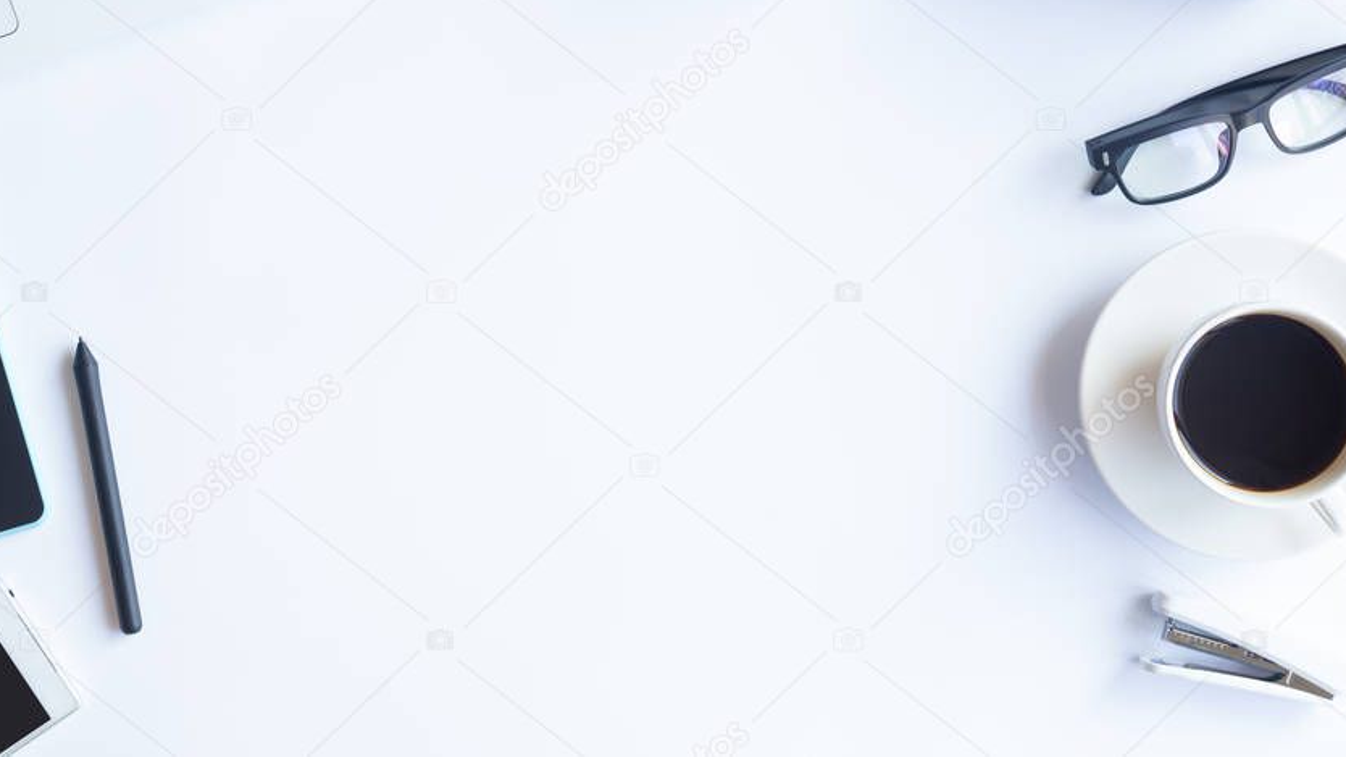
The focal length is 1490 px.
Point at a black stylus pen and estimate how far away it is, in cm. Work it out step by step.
Pixel: (107, 489)
Edge pixels: (78, 338), (134, 631)
Apparent span = sqrt((134 - 78)^2 + (631 - 338)^2) = 298 px
True span ≈ 14.3 cm
Distance = focal length * true span / apparent span = 1490 * 14.3 / 298 = 71.5 cm
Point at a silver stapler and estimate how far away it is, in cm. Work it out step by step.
Pixel: (1232, 656)
Edge pixels: (1159, 630), (1335, 690)
Apparent span = sqrt((1335 - 1159)^2 + (690 - 630)^2) = 186 px
True span ≈ 9.0 cm
Distance = focal length * true span / apparent span = 1490 * 9.0 / 186 = 72.1 cm
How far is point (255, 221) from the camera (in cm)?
71.6
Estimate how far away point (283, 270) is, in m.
0.719
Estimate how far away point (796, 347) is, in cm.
72.5
